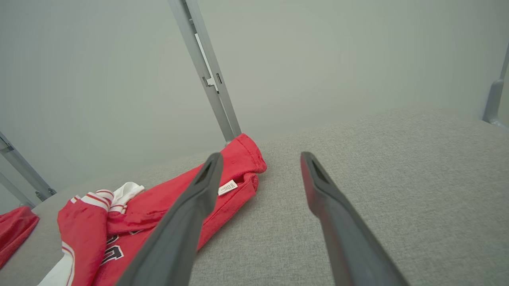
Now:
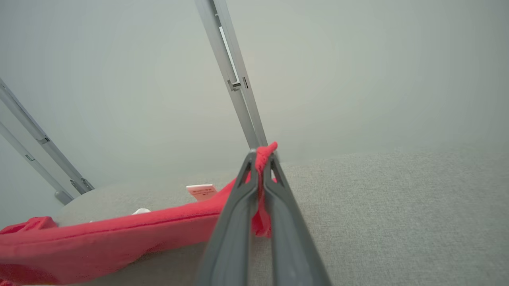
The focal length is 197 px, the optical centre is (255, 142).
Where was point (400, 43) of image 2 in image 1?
[343, 41]
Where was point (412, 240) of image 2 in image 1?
[352, 163]
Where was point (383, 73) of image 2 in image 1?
[333, 66]
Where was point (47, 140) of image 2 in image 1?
[10, 148]
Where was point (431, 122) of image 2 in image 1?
[374, 105]
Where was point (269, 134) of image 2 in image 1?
[242, 122]
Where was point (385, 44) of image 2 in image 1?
[331, 42]
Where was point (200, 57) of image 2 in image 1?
[175, 56]
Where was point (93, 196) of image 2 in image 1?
[72, 189]
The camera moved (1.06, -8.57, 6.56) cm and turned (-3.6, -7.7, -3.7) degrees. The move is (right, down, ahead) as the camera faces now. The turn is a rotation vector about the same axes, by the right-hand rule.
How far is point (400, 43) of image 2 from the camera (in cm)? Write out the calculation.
Match in image 1: (343, 41)
Lens distortion: small
Corrected for the turn = (343, 41) rotated by (3.6, 7.7, 3.7) degrees = (389, 24)
Parallax in y = 24 − 43 = -19 px
Pixels from centre = 24 − 142 = -118 px
Depth = (focal length × move down − pixels from centre × move ahead) / parallax = (197 × (-8.57) − (-118) × 6.56) / (-19) = (-1688.29 − (-774.08)) / (-19) = -914.21 / (-19) = 48.1 cm
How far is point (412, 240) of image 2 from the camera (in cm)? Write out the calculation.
Match in image 1: (352, 163)
Lens distortion: small
Corrected for the turn = (352, 163) rotated by (3.6, 7.7, 3.7) degrees = (385, 159)
Parallax in y = 159 − 240 = -81 px
Pixels from centre = 159 − 142 = 17 px
Depth = (focal length × move down − pixels from centre × move ahead) / parallax = (197 × (-8.57) − 17 × 6.56) / (-81) = (-1688.29 − 111.52) / (-81) = -1799.81 / (-81) = 22.2 cm
